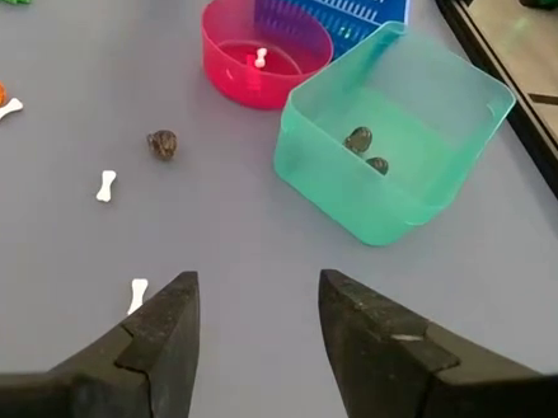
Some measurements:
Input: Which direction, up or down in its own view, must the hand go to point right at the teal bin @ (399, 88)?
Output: up
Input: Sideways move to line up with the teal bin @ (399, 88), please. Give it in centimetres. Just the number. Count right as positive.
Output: 16.3
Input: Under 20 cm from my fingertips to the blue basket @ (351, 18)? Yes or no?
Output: No.
